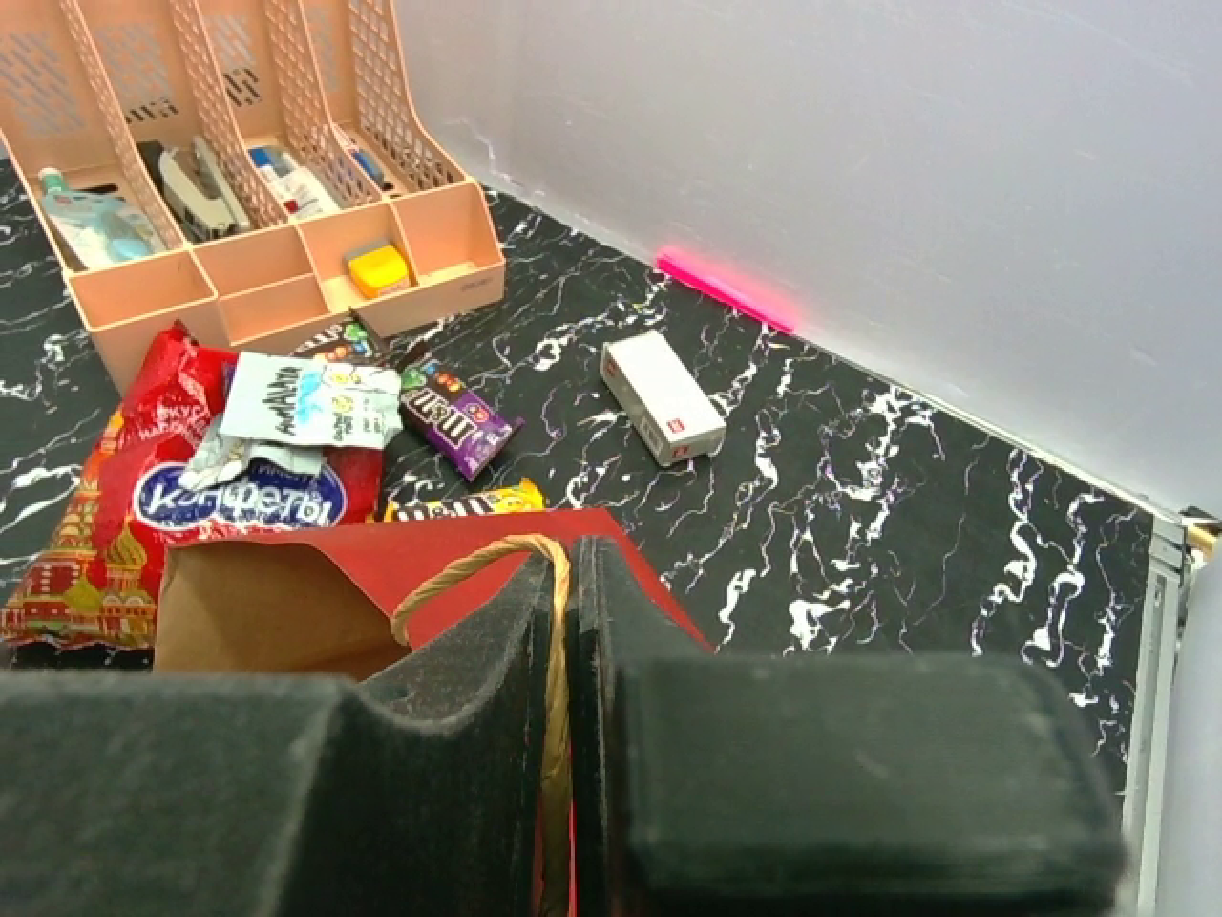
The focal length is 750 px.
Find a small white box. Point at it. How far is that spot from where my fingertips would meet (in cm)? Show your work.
Where the fingertips would meet: at (571, 550), depth ≈ 14.9 cm
Small white box: at (646, 377), depth ≈ 62.0 cm
Forward = object depth − fingertip depth = 62.0 − 14.9 = 47.1 cm
Right of the fingertips ≈ 3.6 cm
Down from the fingertips ≈ -9.0 cm
Total distance = √(forward² + right² + down²) = √(47.1² + 3.6² + (-9.0)²) = 48.1 cm
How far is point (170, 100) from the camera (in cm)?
70.4
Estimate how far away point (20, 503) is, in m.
0.499
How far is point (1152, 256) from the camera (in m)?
0.573
